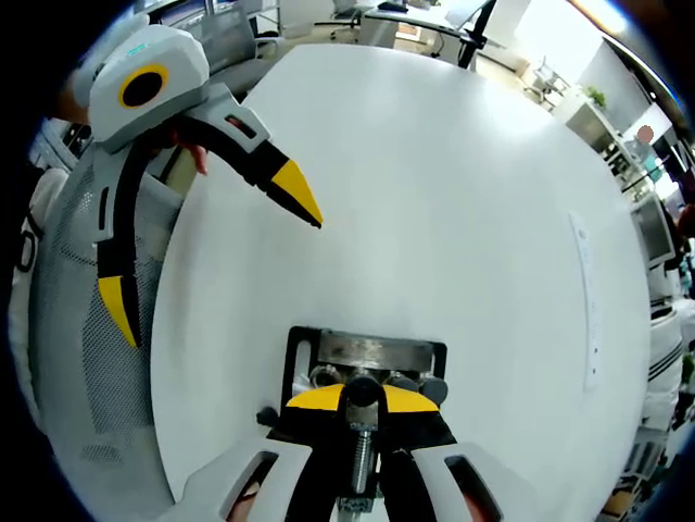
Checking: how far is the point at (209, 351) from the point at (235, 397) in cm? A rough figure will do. 5 centimeters
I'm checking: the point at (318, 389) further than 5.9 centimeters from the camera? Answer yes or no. yes
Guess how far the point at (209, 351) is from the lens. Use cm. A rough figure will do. 17 centimeters
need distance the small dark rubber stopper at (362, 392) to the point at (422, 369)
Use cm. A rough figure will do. 5 centimeters
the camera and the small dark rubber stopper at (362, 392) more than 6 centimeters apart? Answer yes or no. yes
